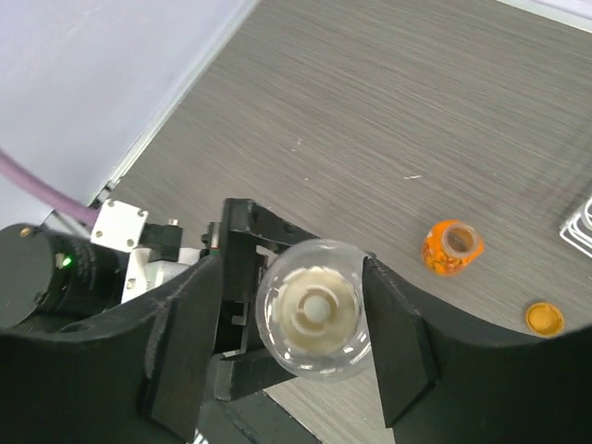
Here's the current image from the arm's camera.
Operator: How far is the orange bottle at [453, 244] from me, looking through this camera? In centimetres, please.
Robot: Approximately 41.3cm
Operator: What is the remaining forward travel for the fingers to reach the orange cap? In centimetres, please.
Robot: Approximately 11.7cm
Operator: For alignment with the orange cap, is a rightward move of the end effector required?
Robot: Yes
